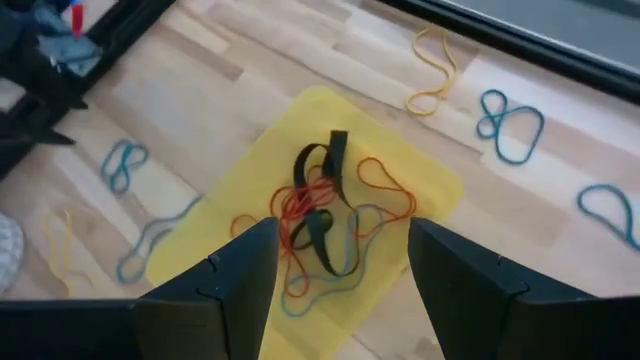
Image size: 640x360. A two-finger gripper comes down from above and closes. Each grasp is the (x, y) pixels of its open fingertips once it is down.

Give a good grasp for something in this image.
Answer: [[282, 177], [356, 178]]

